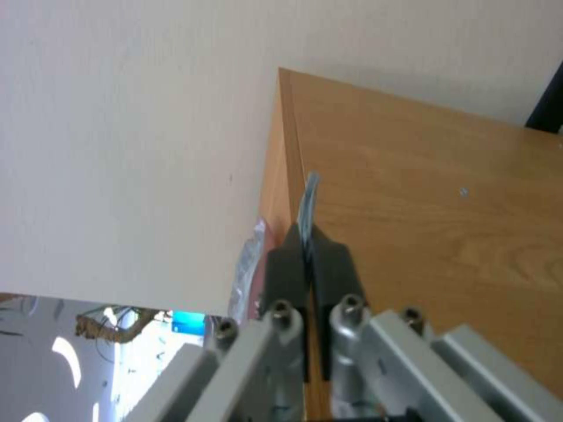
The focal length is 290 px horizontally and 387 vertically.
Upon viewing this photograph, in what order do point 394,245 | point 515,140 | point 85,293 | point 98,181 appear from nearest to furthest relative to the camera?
1. point 394,245
2. point 515,140
3. point 98,181
4. point 85,293

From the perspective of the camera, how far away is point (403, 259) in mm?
180

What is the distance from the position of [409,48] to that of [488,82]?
0.131m

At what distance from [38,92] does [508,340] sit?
0.531 meters

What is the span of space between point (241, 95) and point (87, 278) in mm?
409

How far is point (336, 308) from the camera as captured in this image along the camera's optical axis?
9.2 cm

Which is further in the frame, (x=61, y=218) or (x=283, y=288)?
(x=61, y=218)

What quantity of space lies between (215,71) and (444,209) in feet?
0.983

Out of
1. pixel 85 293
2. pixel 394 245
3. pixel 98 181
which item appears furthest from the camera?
pixel 85 293

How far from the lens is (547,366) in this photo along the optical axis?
0.152 metres

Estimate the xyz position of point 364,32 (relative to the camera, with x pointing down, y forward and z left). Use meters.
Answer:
(-0.173, 0.367, -0.105)

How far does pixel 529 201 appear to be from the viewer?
0.843 feet

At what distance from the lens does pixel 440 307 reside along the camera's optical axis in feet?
0.534

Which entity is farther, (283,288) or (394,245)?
(394,245)

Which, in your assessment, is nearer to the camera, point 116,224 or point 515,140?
point 515,140

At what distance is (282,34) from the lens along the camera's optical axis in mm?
362

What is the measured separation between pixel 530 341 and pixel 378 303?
88 millimetres

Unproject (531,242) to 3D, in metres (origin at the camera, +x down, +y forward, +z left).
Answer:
(0.018, 0.218, -0.190)

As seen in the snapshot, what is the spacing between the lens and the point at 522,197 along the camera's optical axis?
259 millimetres

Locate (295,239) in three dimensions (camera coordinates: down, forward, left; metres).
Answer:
(0.009, 0.127, -0.006)

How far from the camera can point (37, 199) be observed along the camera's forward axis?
45.3 cm

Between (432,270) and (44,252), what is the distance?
0.612 m

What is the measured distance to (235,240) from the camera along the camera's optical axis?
514 mm
